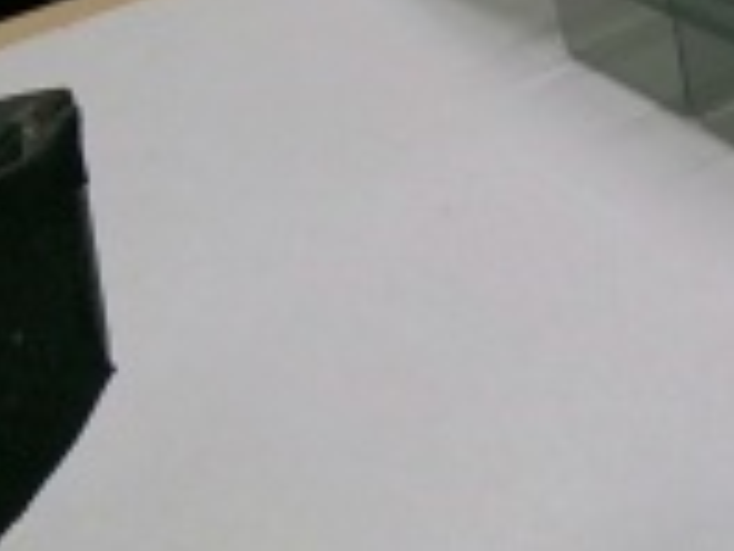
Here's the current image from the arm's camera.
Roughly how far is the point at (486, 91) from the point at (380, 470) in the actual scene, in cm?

14.5

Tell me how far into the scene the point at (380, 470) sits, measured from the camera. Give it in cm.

22.4

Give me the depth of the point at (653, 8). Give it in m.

0.272

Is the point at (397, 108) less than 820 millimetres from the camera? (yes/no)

Yes.

